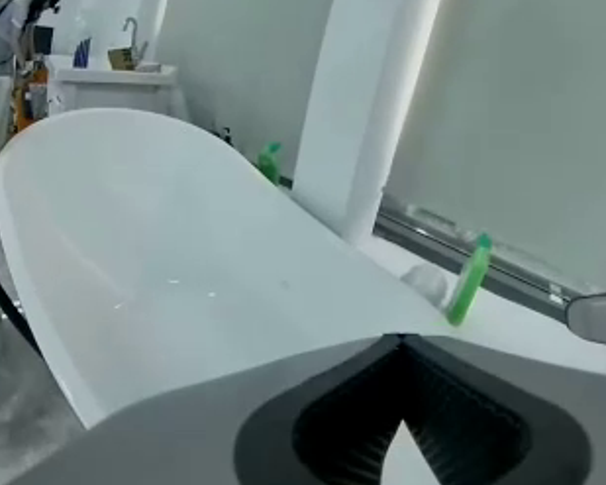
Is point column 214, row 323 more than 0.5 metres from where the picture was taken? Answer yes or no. yes
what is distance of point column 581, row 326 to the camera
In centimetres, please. 12.1
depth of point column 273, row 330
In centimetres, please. 88.4
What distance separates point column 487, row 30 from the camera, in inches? 19.7
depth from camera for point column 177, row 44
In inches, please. 56.5
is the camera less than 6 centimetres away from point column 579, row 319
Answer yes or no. no
